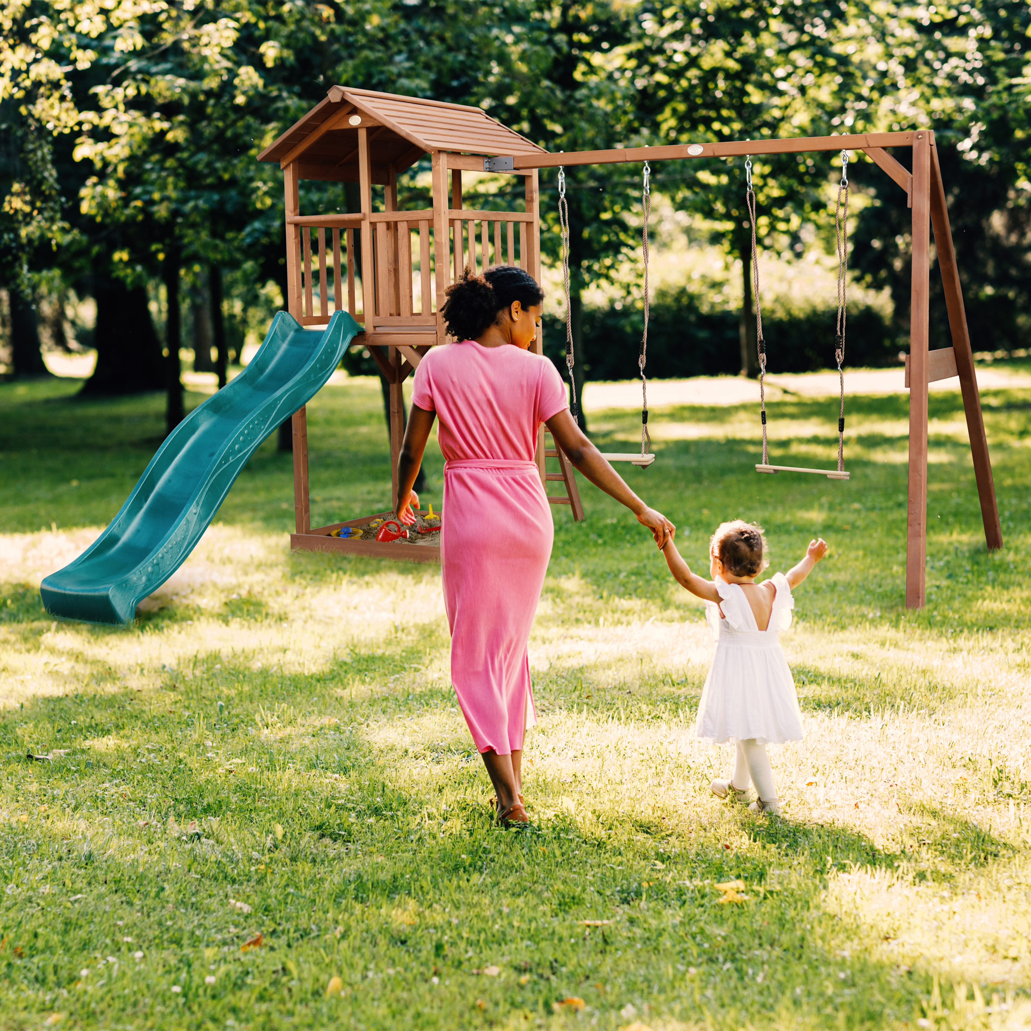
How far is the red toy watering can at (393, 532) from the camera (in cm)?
934.4
